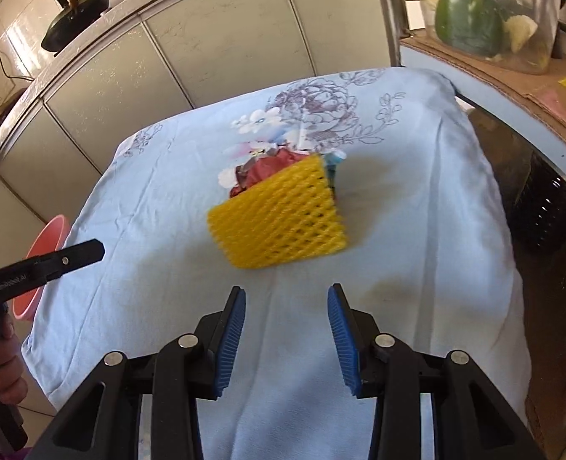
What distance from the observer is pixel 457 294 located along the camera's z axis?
0.118 m

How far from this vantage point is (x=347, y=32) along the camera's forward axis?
24.69 inches

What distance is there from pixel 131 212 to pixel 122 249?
0.178 feet

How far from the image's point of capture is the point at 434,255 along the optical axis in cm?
13.7

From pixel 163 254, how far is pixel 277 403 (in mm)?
159

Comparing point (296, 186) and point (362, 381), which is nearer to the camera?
point (362, 381)

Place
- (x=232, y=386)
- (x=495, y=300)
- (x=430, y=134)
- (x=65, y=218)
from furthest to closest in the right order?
(x=65, y=218) > (x=430, y=134) > (x=232, y=386) > (x=495, y=300)

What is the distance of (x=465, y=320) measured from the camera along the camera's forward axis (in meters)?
0.108

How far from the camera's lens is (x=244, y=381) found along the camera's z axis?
13.3cm

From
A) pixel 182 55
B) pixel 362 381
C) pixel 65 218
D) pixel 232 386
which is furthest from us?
pixel 182 55

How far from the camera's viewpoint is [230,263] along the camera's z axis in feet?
0.610

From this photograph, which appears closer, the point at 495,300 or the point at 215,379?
the point at 215,379

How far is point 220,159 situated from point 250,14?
57.3cm

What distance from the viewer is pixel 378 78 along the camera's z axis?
0.802 feet

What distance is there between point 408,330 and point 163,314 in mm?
170

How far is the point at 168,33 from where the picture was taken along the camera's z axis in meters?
0.492

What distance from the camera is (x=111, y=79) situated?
1.697 ft

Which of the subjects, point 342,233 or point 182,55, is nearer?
point 342,233

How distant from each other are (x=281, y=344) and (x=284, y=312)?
20 mm

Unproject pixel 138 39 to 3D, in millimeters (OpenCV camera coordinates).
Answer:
(-390, -506, 469)

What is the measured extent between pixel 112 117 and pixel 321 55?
2.206ft

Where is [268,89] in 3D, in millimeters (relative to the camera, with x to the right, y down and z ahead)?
(-19, -184, 302)

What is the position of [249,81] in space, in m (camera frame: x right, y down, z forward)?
(-0.101, -0.445, 0.680)
